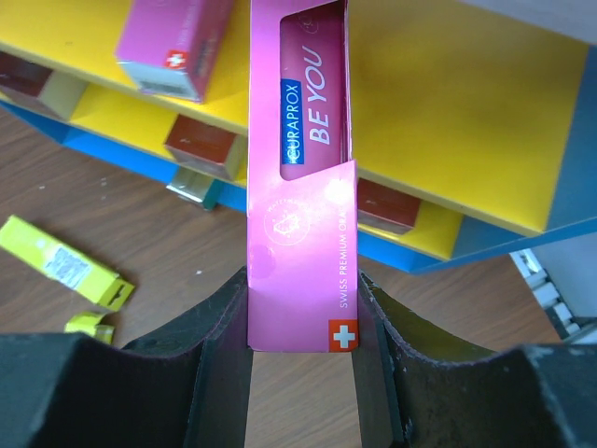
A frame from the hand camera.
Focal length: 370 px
Of the two, the spot at pixel (51,89) and the spot at pixel (26,277), the farther is the spot at pixel (26,277).
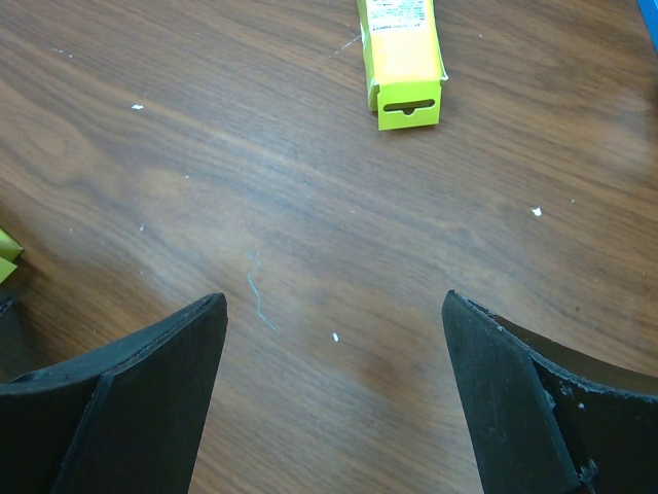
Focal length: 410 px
Of the two, the spot at pixel (544,354) and the spot at pixel (437,433), the farther is the spot at pixel (437,433).
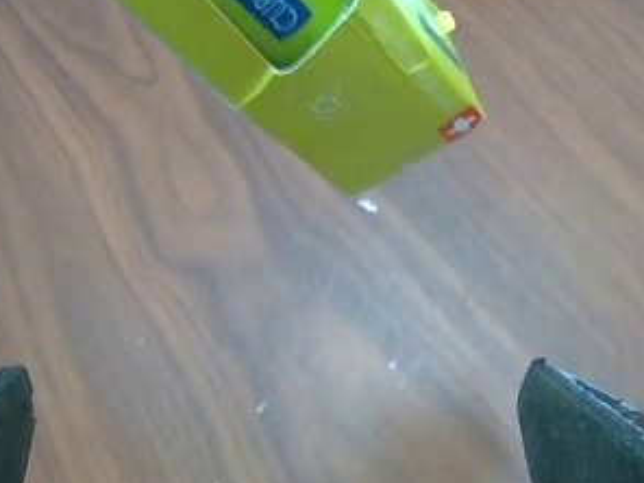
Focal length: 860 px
Of the two, the spot at pixel (434,57) and the spot at pixel (388,331), the farther is the spot at pixel (388,331).
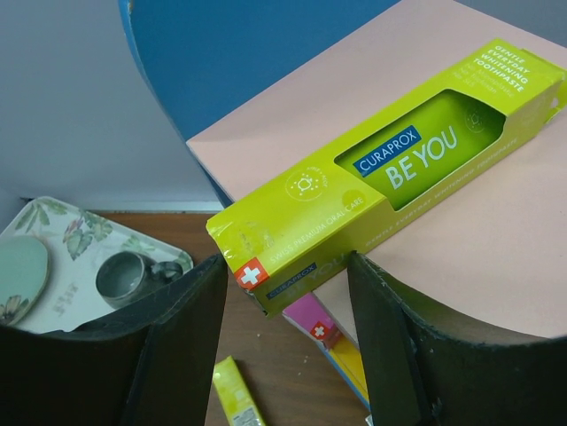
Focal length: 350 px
Of the two, the spot at pixel (513,141) and the spot at pixel (210,352), the farther is the spot at pixel (513,141).
